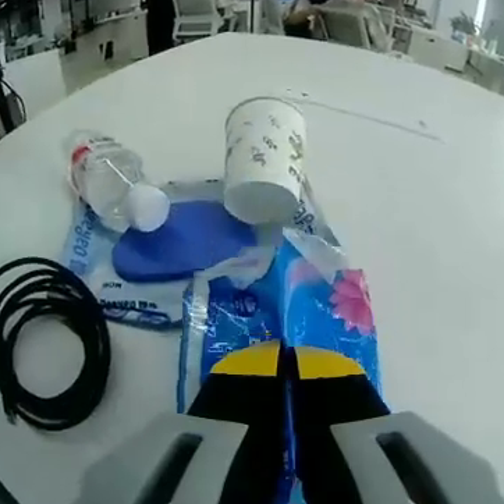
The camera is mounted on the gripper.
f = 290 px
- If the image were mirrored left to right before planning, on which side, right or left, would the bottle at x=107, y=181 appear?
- right
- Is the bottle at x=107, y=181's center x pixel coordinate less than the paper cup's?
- yes
